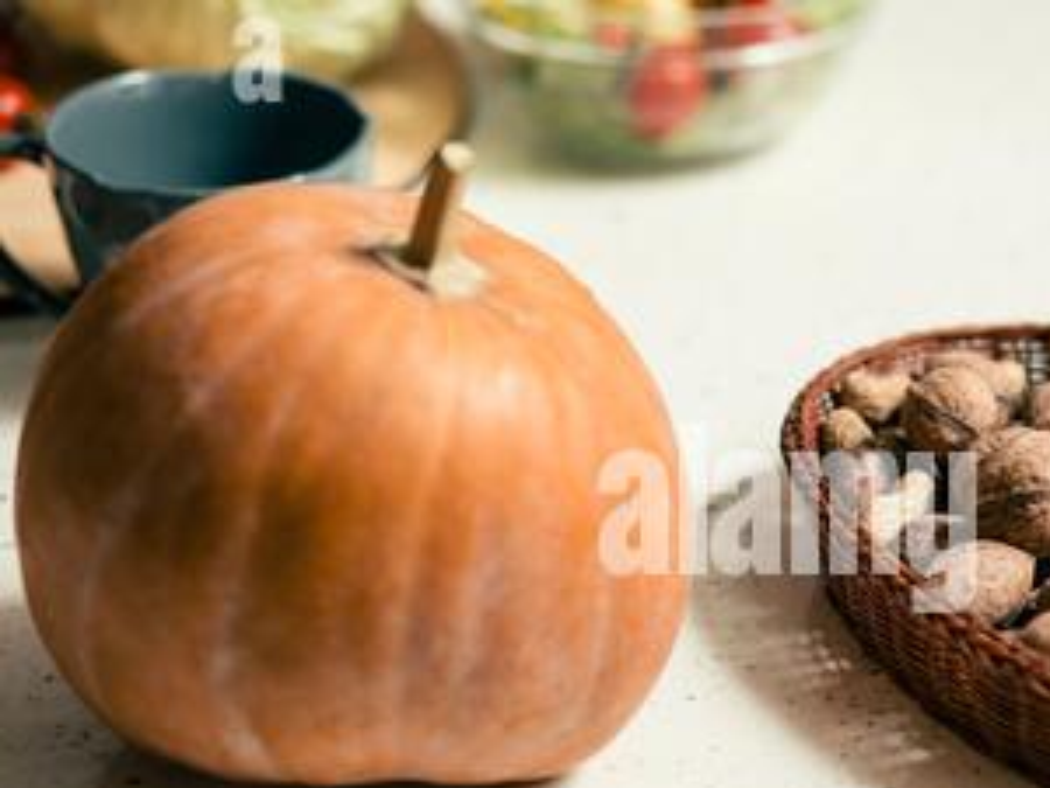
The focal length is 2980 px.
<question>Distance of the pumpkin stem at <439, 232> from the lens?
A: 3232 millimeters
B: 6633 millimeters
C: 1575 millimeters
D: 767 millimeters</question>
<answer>D</answer>
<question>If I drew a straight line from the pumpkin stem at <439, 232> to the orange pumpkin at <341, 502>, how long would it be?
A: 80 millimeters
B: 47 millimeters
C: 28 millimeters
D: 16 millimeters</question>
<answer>A</answer>
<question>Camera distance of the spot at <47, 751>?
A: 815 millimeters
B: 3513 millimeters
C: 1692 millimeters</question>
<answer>A</answer>
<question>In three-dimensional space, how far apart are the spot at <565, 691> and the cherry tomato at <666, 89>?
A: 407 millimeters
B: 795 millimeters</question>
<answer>A</answer>
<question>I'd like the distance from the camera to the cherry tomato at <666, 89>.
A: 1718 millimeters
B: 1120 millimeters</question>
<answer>B</answer>
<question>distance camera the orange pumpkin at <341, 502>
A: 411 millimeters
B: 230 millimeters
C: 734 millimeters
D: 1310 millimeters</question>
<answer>C</answer>
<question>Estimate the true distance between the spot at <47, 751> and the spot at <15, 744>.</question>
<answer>10 millimeters.</answer>
